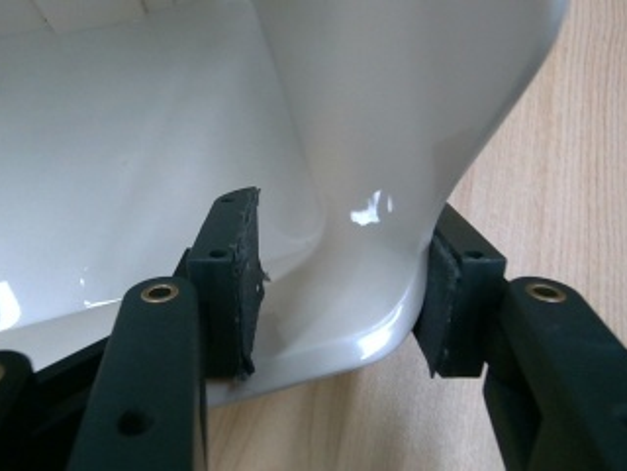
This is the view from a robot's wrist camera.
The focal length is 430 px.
What distance is the spot at [618, 28] from the camera at? Tell me briefly. Its depth is about 7.5 inches.
Tell me if the spot at [620, 205] is nearer to the camera than 3 inches. no
Depth to the spot at [481, 197], please. Tell me briefly. Its depth is about 6.2 inches.
Let me know the depth of the spot at [98, 146]. Tell me briefly. Depth: 6.4 inches.
How much distance separates the camera from the spot at [289, 136]? Tell me briefly. Approximately 6.4 inches.
Next, the distance between the spot at [620, 205] and the spot at [618, 28]. Tell me briefly. My estimate is 3.5 inches.
